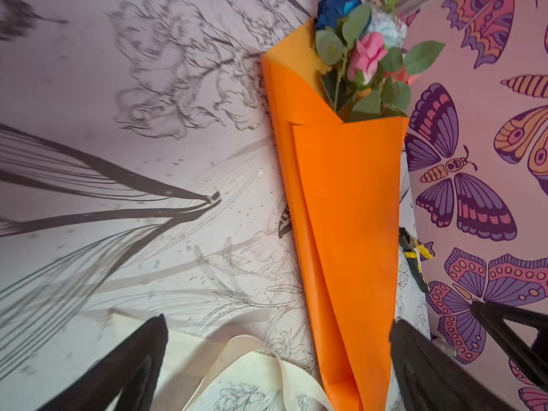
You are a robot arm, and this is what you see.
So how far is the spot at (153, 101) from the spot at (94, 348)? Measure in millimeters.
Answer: Approximately 160 millimeters.
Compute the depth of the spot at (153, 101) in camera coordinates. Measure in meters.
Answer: Approximately 0.174 meters.
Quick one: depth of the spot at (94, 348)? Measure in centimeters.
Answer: The depth is 14.6 centimeters.
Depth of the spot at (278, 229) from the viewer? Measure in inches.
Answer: Roughly 9.8 inches from the viewpoint.
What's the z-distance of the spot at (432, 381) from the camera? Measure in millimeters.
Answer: Maybe 71 millimeters.
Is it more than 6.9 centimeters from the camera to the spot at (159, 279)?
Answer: Yep.
